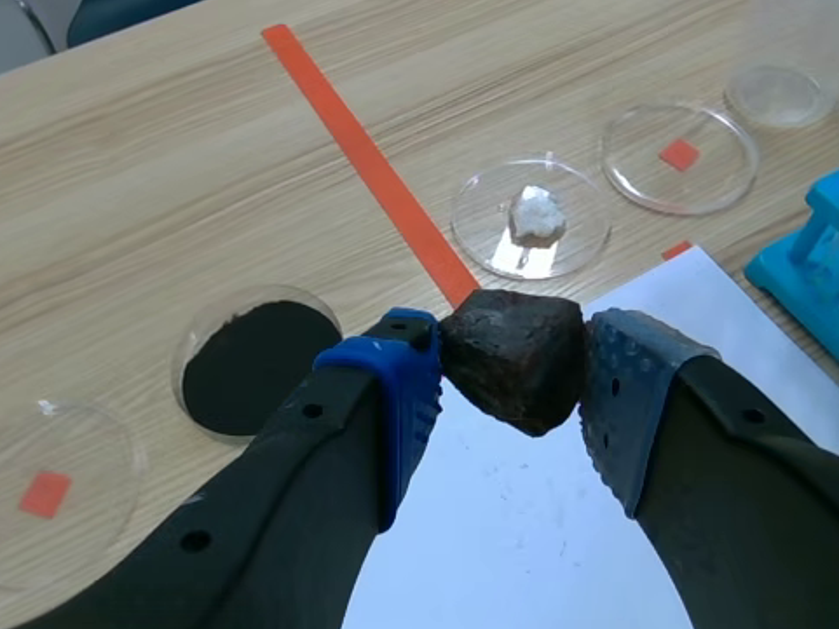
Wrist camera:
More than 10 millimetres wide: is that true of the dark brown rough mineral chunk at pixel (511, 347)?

Yes.

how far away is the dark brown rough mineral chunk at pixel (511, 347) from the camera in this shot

13.0 centimetres.

